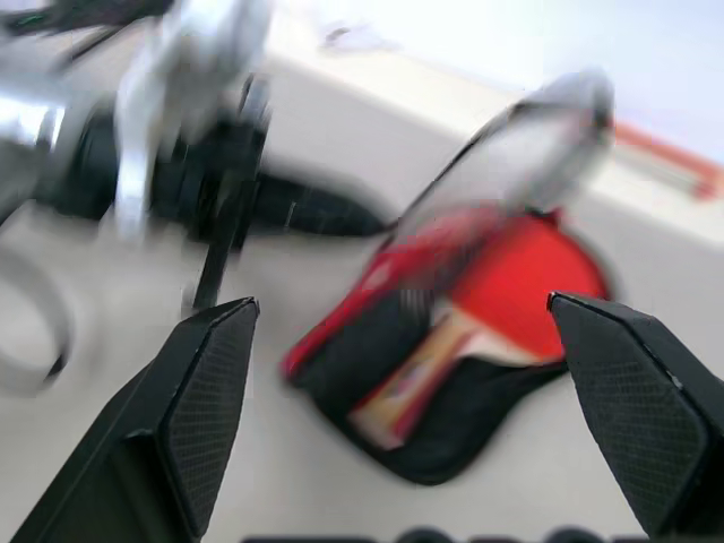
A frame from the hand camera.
Operator: How far away does the point at (94, 432) sit from the point where this was shot?
Robot: roughly 6.0 cm
Operator: For this image, is the point at (639, 321) less than 6 cm away from the camera?
Robot: no
Operator: How far is the point at (194, 449) from where the picture was taken?
Robot: roughly 6.8 cm
